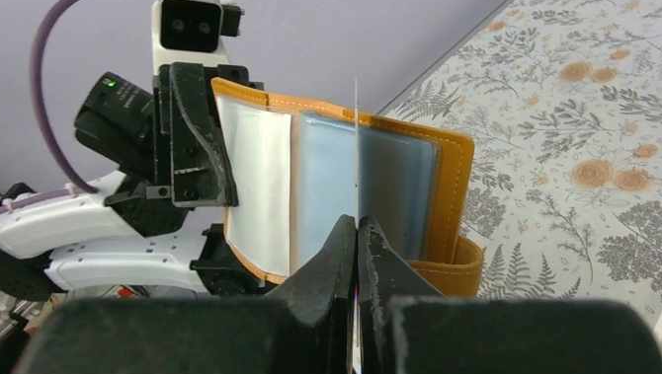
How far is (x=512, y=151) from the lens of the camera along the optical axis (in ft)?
1.726

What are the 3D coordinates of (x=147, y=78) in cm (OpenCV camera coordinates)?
(-29.2, -17.4, 69.5)

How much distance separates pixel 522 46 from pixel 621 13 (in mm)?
139

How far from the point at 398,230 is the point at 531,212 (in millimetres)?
339

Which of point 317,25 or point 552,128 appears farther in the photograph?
point 317,25

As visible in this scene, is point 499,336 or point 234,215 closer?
point 499,336

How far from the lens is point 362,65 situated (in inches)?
32.25

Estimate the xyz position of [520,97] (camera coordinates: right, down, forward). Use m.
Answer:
(0.266, -0.126, 0.579)

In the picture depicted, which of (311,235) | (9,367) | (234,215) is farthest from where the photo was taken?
(9,367)

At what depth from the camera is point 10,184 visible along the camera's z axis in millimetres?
704

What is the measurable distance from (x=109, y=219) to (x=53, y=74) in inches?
13.28

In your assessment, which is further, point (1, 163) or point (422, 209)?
point (1, 163)

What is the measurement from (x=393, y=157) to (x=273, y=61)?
2.090 feet

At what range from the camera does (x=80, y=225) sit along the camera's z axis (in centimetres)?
46.8

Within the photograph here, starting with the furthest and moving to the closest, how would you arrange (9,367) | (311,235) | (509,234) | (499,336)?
(9,367)
(509,234)
(311,235)
(499,336)

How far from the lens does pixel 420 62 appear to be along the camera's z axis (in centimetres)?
86.2

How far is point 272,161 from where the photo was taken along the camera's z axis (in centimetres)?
21.1

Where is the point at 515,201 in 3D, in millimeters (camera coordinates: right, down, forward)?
(212, 17, 477)

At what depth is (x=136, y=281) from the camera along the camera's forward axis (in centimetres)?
53.6

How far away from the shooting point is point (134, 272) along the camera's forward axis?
1.718 ft

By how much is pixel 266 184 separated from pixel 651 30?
0.569 meters

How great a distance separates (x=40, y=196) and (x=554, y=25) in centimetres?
73.5

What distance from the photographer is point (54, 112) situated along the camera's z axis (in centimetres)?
67.3
